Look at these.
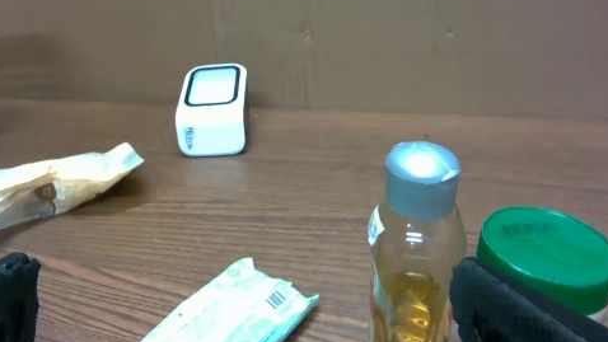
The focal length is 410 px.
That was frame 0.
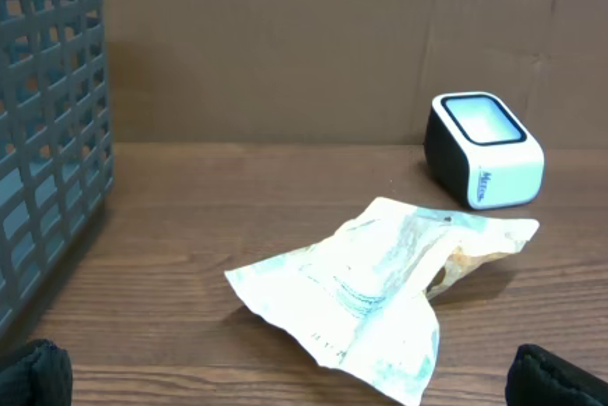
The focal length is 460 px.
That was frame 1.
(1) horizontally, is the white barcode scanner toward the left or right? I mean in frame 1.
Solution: right
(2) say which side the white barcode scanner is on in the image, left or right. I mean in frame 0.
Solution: left
